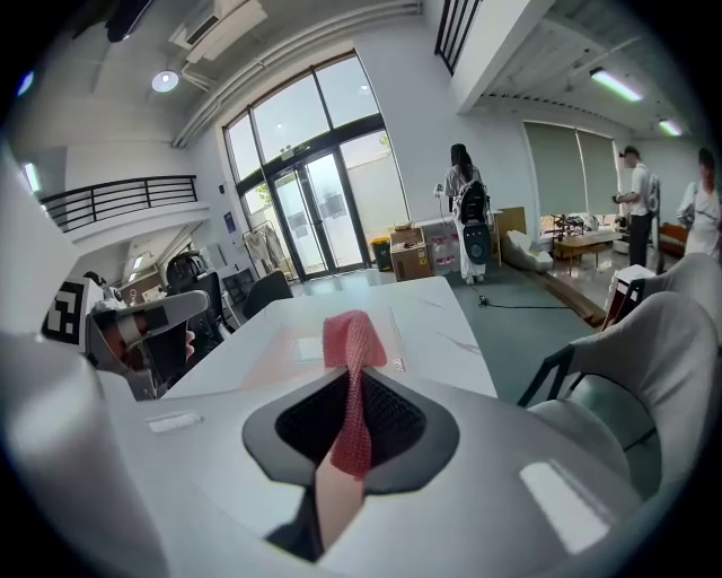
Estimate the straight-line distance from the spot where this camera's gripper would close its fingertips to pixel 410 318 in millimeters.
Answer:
270

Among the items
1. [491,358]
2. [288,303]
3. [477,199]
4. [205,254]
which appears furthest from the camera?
[205,254]

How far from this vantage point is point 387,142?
236.8cm

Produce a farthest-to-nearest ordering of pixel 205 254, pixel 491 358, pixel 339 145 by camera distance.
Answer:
1. pixel 205 254
2. pixel 339 145
3. pixel 491 358

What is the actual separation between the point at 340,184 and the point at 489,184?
8.206 feet

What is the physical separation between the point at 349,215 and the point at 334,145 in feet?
4.315

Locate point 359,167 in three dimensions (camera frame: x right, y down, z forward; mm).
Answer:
(37, -2036, 2648)

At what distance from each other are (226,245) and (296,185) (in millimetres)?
2341

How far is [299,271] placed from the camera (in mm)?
3650

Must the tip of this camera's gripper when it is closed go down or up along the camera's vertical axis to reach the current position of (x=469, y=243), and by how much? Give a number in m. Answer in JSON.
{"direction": "up", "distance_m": 0.484}

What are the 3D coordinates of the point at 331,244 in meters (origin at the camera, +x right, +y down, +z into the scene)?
(-0.523, -0.802, 3.359)

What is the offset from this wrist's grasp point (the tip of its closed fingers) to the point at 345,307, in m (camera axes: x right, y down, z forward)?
(-0.026, 0.013, 0.377)

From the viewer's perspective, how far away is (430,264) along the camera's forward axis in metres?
2.182

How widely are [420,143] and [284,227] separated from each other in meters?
2.948

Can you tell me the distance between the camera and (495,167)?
1.897m

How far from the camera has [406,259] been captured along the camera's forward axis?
2.141 metres

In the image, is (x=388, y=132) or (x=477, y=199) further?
(x=388, y=132)

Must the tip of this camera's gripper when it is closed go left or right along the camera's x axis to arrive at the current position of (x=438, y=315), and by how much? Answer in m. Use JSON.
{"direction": "right", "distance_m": 0.173}

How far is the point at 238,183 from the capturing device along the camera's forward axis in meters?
3.136

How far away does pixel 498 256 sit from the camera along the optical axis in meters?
1.997

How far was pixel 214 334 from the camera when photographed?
3.054ft

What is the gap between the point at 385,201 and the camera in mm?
2781

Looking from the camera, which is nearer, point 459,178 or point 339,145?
point 459,178

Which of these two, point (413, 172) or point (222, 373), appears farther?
point (413, 172)

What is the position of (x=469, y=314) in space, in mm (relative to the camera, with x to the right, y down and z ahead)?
(1031, 275, 1391)

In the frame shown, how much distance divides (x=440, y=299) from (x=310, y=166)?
3517 millimetres

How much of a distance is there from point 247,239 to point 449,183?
376.8cm
